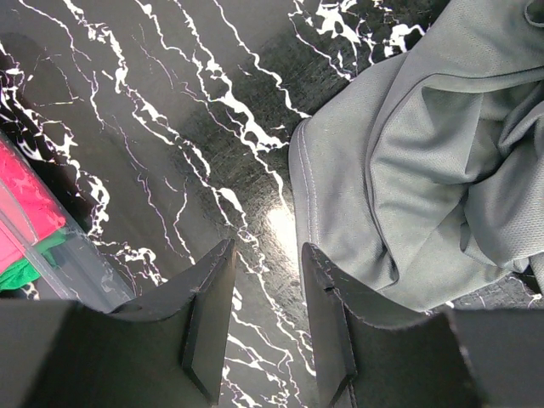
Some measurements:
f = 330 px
Q: How far does the camera sit from the grey cloth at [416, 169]?
[1] 8.4 cm
[2] 13.8 cm
[3] 22.5 cm
A: 3
Q: Which direction, left or right, aligns the end effector with the grey cloth?
[1] right
[2] left
A: 1
